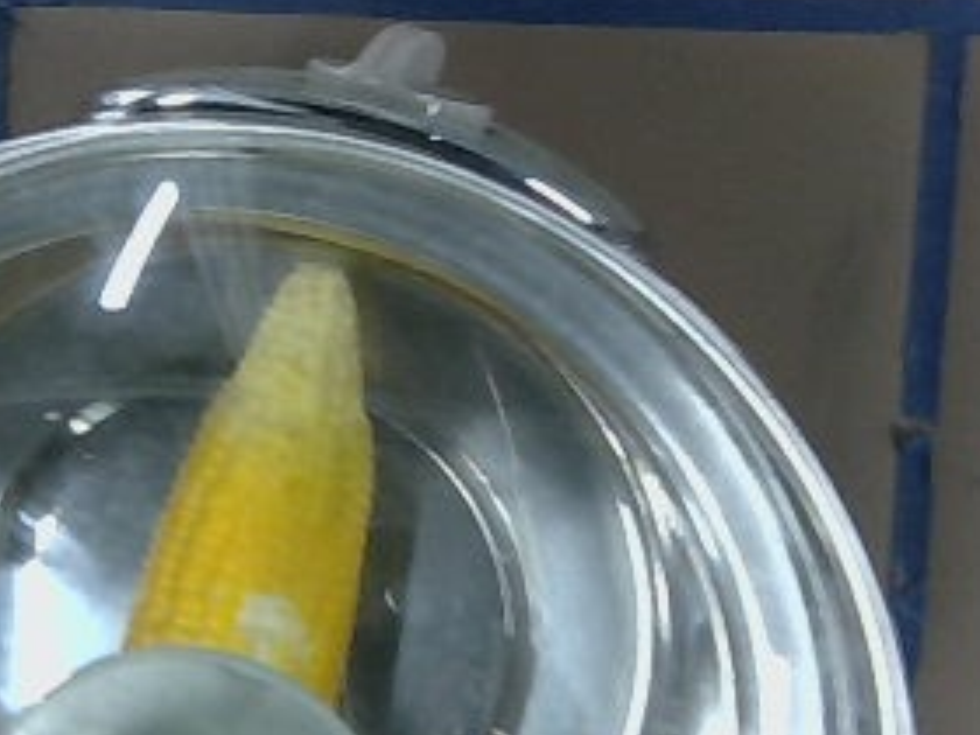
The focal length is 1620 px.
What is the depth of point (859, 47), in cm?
40.9
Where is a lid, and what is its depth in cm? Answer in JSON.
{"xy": [267, 400], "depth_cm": 34.0}
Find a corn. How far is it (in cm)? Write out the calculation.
Pixel: (260, 540)
Endpoints: (193, 446), (369, 494)
Span in the image = √((369 - 193)² + (494 - 446)²) = 182 px
True span ≈ 3.9 cm
Depth = focal length × true span / span in the image = 1620 × 3.9 / 182 = 34.7 cm
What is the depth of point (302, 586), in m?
0.334
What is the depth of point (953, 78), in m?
0.410
